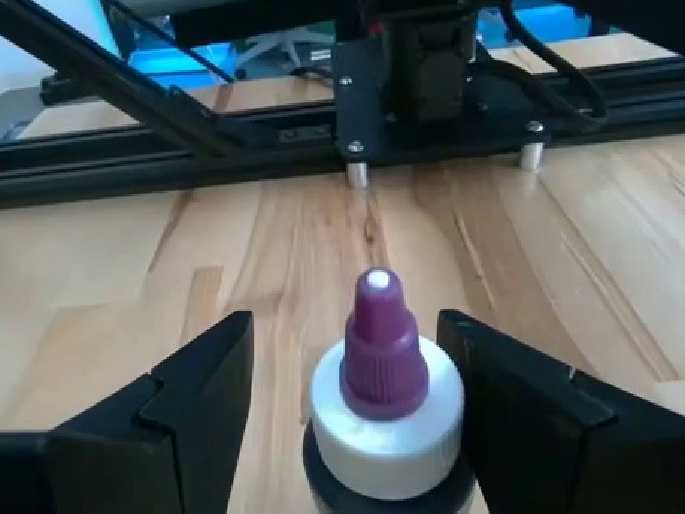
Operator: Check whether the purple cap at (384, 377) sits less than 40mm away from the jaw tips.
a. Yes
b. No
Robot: a
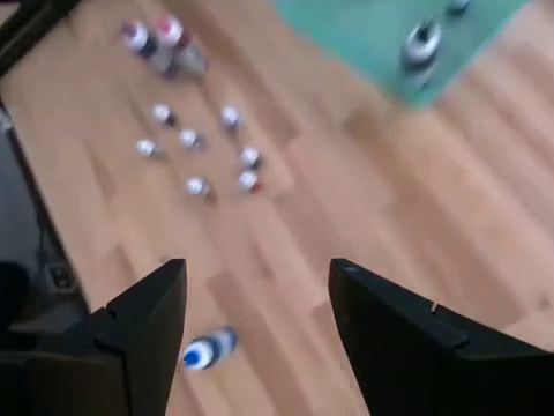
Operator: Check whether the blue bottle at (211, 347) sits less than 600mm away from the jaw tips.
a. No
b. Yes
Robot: b
